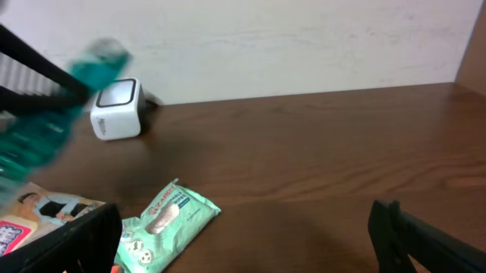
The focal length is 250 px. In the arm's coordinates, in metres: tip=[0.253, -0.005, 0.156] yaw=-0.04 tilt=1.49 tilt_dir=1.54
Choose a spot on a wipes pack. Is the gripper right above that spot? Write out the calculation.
Wipes pack: pixel (167, 223)
Going straight down, the gripper lands: below the image
Gap right in the image ≈ -0.092 m
Gap up in the image ≈ 0.114 m
Image right, in the arm's axes = (cos(yaw), sin(yaw)) = (cos(-0.04), sin(-0.04)) = (0.999, -0.040)
Image up, in the arm's axes = (-sin(yaw), cos(yaw)) = (0.040, 0.999)
Move = gap right × image right + gap up × image up = -0.092 × (0.999, -0.040) + 0.114 × (0.040, 0.999) = (-0.087, 0.118) m
New position = tip + move = (0.253, -0.005) + (-0.087, 0.118) = (0.166, 0.113) m
Distance to move = √((-0.087)² + 0.118²) = 0.147 m
Lined up (within 0.02 m)? 0.147 ≥ 0.02, so no
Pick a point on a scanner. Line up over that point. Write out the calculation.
Scanner: pixel (117, 110)
Going straight down, the gripper lands: below the image
Gap right in the image ≈ -0.240 m
Gap up in the image ≈ 0.349 m
Image right, in the arm's axes = (cos(yaw), sin(yaw)) = (cos(-0.04), sin(-0.04)) = (0.999, -0.040)
Image up, in the arm's axes = (-sin(yaw), cos(yaw)) = (0.040, 0.999)
Move = gap right × image right + gap up × image up = -0.240 × (0.999, -0.040) + 0.349 × (0.040, 0.999) = (-0.226, 0.358) m
New position = tip + move = (0.253, -0.005) + (-0.226, 0.358) = (0.027, 0.353) m
Distance to move = √((-0.226)² + 0.358²) = 0.423 m
Lined up to begin with (within 0.02 m)? 0.423 ≥ 0.02, so no
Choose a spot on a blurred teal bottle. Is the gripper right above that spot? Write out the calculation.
Blurred teal bottle: pixel (53, 120)
Going straight down, the gripper lands: below the image
Gap right in the image ≈ -0.139 m
Gap up in the image ≈ 0.095 m
Image right, in the arm's axes = (cos(yaw), sin(yaw)) = (cos(-0.04), sin(-0.04)) = (0.999, -0.040)
Image up, in the arm's axes = (-sin(yaw), cos(yaw)) = (0.040, 0.999)
Move = gap right × image right + gap up × image up = -0.139 × (0.999, -0.040) + 0.095 × (0.040, 0.999) = (-0.135, 0.100) m
New position = tip + move = (0.253, -0.005) + (-0.135, 0.100) = (0.118, 0.095) m
Distance to move = √((-0.135)² + 0.100²) = 0.168 m
Lined up (within 0.02 m)? 0.168 ≥ 0.02, so no
